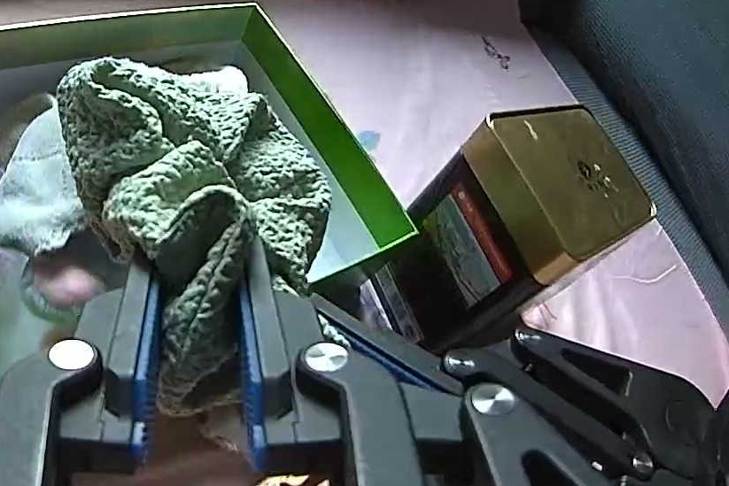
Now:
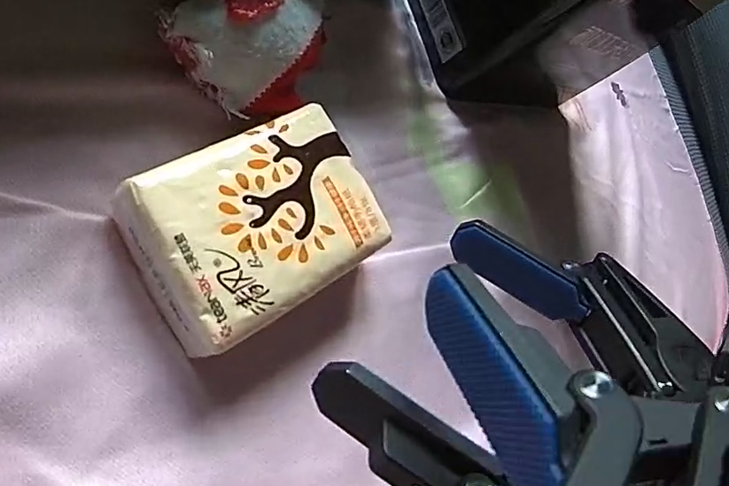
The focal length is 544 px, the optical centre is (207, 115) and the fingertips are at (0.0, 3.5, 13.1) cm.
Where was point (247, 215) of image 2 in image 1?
out of view
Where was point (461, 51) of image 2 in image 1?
[420, 341]
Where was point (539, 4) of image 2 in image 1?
[472, 315]
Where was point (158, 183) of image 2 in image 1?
out of view
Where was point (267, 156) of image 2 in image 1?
out of view
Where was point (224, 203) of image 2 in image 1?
out of view
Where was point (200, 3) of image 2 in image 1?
[221, 415]
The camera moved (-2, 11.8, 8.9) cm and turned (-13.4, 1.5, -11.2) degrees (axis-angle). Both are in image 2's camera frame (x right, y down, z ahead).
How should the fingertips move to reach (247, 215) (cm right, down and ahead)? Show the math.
In image 1: out of view, so can't triangulate
Estimated depth ≈ 14.5 cm
Right of the camera = (x − centre x) × depth / focal length = (247 − 207) × 14.5 / 544 = 1.1 cm
Down from the camera = (y − centre y) × depth / focal length = (215 − 115) × 14.5 / 544 = 2.7 cm
From the fingertips = (right, down, depth) − fingertips = (1.1, 2.7, 14.5) − (0.0, 3.5, 13.1) = (1.1, -0.8, 1.4) cm
Would closing now pinch that exact spot? no
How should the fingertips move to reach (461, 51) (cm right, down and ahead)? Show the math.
In image 1: (420, 341)
Lens distortion: too large to triangulate
Estimated depth ≈ 23.6 cm
Right of the camera ≈ 12.0 cm
Down from the camera ≈ -3.0 cm
From the fingertips = (right, down, depth) − fingertips = (12.0, -3.0, 23.6) − (0.0, 3.5, 13.1) = (12.0, -6.5, 10.5) cm
Would closing now pinch that exact spot? no
